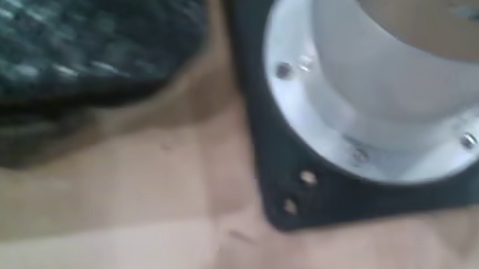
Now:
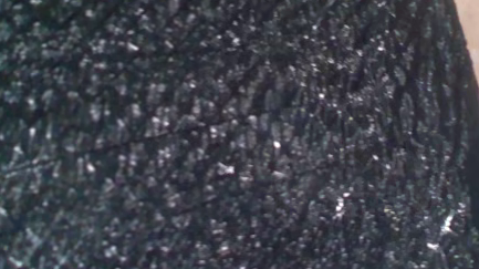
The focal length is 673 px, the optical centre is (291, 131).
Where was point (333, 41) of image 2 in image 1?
out of view
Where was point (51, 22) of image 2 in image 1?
out of view
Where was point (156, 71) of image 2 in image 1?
out of view
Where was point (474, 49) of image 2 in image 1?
out of view
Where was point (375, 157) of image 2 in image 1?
out of view
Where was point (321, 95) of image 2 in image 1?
out of view
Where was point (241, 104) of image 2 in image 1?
out of view
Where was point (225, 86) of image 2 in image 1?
out of view
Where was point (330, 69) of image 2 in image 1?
out of view
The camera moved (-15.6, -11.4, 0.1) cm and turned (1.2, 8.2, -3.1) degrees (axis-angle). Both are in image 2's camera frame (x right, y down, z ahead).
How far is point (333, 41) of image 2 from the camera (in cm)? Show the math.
Match in image 1: out of view, so can't triangulate
Estimated depth ≈ 25.8 cm
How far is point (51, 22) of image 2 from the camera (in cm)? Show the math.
Match in image 1: out of view, so can't triangulate
Estimated depth ≈ 23.3 cm
